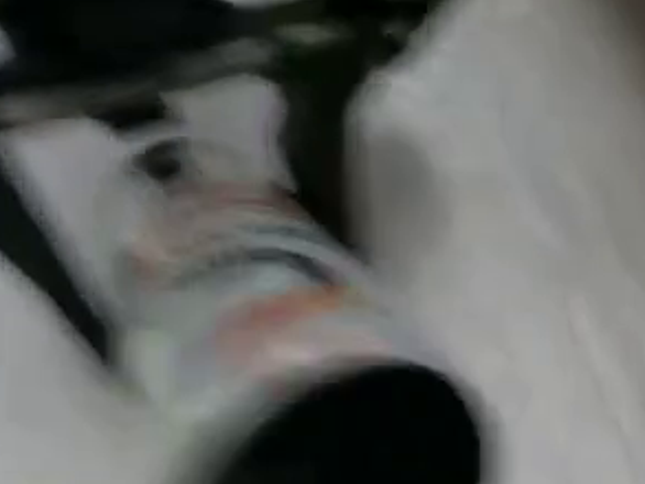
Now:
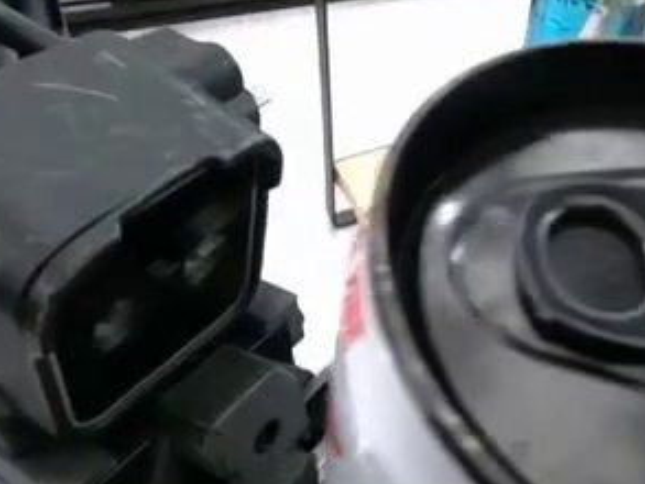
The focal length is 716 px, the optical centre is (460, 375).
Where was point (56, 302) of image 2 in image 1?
moved
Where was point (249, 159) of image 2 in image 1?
moved
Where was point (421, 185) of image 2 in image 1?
moved
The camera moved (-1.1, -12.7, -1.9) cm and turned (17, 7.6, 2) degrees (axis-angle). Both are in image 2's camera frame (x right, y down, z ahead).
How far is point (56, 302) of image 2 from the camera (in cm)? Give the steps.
In image 1: it moved, so can't triangulate
Depth by eye ≈ 8.9 cm
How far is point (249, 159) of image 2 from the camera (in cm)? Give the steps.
In image 1: it moved, so can't triangulate
Depth by eye ≈ 10.9 cm
